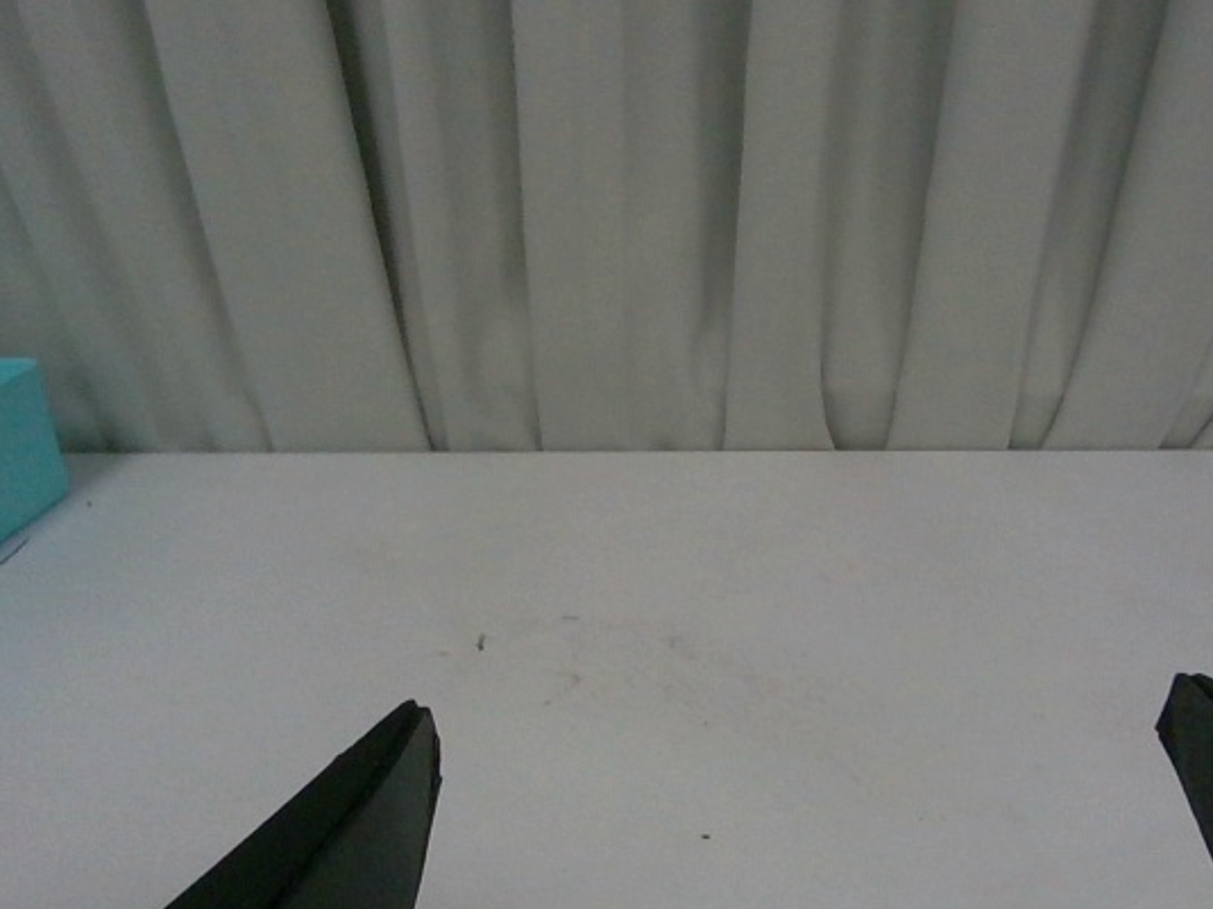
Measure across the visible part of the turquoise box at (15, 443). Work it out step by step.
Actual size ≈ 11.4 cm
Endpoints: (15, 359), (15, 531)
Size in pixels = 531 - 359 = 172 px
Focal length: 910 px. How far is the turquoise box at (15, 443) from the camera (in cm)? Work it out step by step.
Distance from the camera = focal length × actual size / size in pixels = 910 × 11.4 / 172 = 60.3 cm
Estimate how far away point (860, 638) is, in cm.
51.7
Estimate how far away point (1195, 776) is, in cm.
9.6
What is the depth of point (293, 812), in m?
0.08
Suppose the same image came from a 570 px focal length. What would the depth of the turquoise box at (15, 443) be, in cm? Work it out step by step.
Distance from the camera = focal length × actual size / size in pixels = 570 × 11.4 / 172 = 37.8 cm
